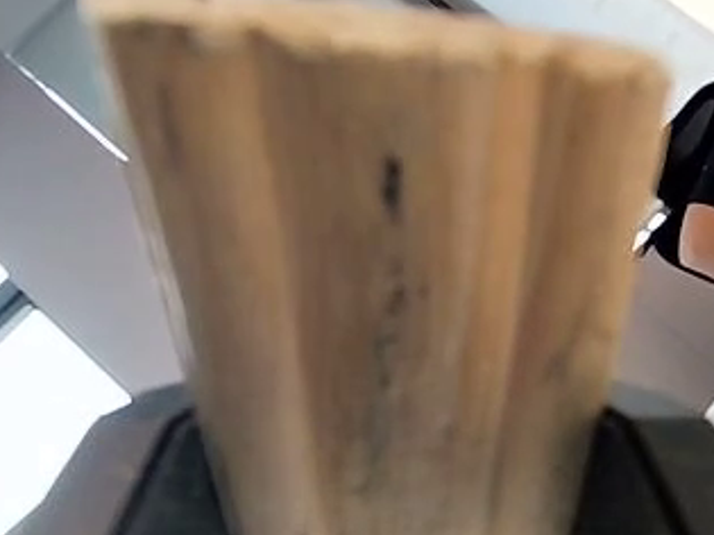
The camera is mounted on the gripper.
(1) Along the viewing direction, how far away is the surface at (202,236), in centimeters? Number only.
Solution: 6.6
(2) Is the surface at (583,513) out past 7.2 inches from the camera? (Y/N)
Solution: N.
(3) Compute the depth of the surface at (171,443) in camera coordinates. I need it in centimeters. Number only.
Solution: 7.2
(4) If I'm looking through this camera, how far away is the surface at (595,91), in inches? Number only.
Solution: 2.5
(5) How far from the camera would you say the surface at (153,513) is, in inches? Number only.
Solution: 2.6
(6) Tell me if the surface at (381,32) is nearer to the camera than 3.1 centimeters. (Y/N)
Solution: N.
